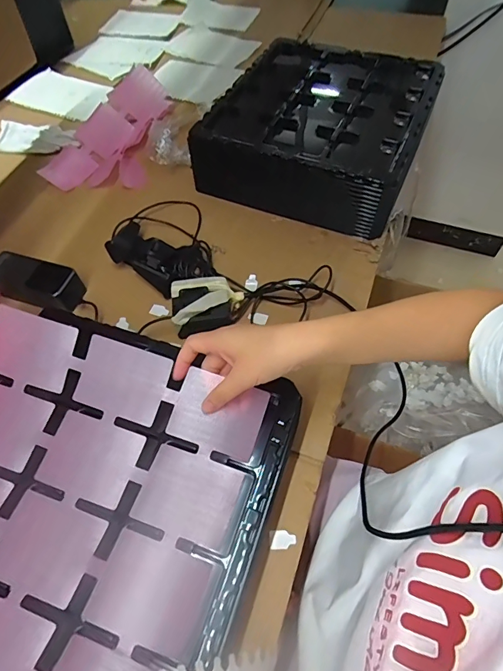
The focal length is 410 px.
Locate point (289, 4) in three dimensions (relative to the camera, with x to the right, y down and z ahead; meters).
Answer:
(0.111, -0.949, 1.168)

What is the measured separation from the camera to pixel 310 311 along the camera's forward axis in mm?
602

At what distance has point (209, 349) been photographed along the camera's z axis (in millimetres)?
402

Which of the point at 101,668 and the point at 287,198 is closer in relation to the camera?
the point at 101,668

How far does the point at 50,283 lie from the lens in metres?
0.584

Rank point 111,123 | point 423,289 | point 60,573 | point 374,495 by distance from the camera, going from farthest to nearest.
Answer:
point 423,289 > point 111,123 > point 374,495 > point 60,573

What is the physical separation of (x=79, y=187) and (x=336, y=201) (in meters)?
0.463

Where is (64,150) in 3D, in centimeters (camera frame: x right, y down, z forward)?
(-35.7, -35.2, 77.5)

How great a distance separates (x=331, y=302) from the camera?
1.942 feet

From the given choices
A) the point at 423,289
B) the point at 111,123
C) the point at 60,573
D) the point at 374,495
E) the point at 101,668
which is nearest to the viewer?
the point at 101,668

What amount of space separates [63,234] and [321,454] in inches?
22.14

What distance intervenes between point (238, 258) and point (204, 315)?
0.158 meters

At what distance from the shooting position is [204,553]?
36.6cm

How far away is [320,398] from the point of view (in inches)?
20.62

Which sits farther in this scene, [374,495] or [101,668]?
[374,495]

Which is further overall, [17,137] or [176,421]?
[17,137]

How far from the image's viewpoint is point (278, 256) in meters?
0.662

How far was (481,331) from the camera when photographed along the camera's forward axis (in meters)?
0.386

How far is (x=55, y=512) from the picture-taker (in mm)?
382

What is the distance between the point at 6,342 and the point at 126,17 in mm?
1117

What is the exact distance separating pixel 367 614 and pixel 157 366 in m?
0.289

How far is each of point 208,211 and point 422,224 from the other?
1124mm

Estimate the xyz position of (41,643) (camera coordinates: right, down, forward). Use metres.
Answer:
(-0.168, 0.247, 0.325)
